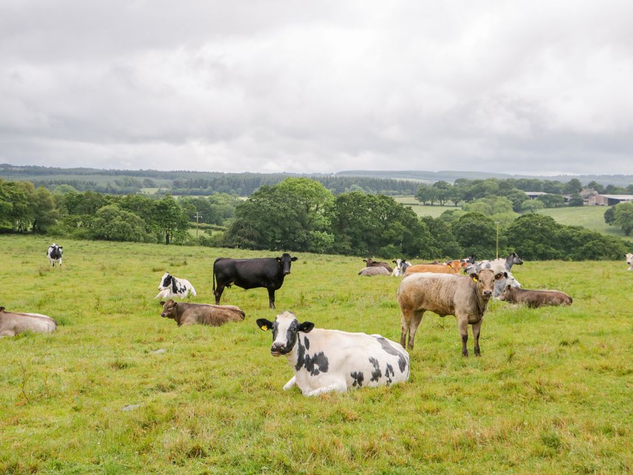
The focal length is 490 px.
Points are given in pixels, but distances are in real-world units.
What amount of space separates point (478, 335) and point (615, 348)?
3.05 meters

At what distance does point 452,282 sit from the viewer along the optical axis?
1121 cm

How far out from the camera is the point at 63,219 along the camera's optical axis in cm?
7381

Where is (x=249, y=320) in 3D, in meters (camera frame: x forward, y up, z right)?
(16.16, -2.75, -2.23)

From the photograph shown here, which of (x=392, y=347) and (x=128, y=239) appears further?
(x=128, y=239)

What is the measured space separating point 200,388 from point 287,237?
60269mm

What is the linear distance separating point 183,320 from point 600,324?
12.6 meters

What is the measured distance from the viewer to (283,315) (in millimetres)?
9133

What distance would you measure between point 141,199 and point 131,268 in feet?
157

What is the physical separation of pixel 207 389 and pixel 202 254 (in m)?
39.2

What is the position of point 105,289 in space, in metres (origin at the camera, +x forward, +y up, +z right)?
(23.30, -2.47, -10.13)

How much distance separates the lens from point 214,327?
605 inches

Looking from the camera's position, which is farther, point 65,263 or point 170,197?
point 170,197

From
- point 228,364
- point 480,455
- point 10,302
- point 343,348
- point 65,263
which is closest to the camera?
point 480,455

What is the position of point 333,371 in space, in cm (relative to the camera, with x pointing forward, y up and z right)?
(900, -248, 32)

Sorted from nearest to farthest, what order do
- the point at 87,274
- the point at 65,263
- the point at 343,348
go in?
1. the point at 343,348
2. the point at 87,274
3. the point at 65,263

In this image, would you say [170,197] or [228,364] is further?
[170,197]

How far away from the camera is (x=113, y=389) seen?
30.5 feet

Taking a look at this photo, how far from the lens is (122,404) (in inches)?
333

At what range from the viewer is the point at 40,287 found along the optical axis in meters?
23.7

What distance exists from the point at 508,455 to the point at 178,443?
420 cm

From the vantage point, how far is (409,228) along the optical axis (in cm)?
7819

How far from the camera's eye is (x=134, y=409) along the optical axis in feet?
26.0
